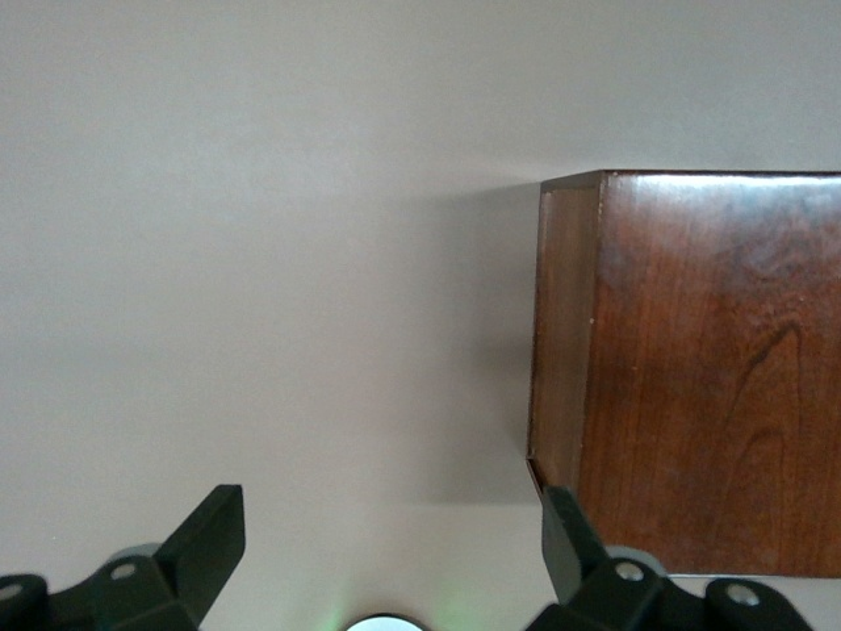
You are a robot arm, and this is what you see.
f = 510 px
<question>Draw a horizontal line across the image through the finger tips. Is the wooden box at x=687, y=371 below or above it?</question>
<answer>above</answer>
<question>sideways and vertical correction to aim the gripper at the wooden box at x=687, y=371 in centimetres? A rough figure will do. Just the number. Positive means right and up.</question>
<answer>[22, 0]</answer>
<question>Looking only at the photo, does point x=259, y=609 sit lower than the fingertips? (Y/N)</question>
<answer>Y</answer>
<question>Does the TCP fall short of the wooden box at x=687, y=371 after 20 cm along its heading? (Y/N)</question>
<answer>Y</answer>
